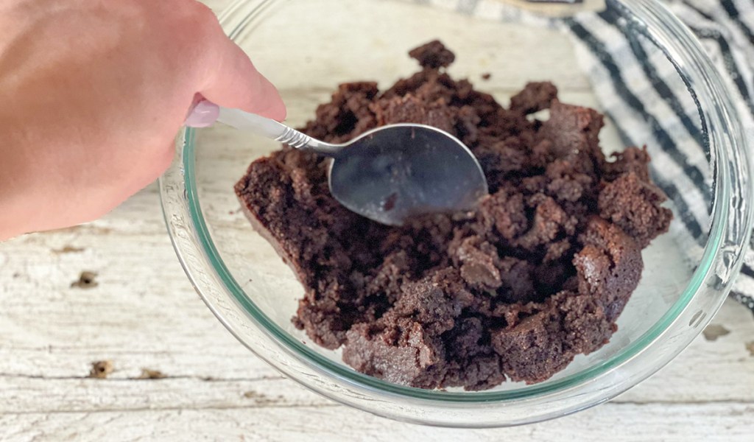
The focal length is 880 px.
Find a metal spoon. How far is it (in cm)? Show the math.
Location: (381, 166)
Edge pixels: (191, 118), (484, 193)
Apparent span = √((484 - 191)² + (193 - 118)²) = 302 px
Real span ≈ 11.0 cm
Depth = focal length × real span / apparent span = 880 × 11.0 / 302 = 32.1 cm
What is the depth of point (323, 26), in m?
0.379
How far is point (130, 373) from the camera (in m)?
0.343
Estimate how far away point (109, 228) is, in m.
0.356
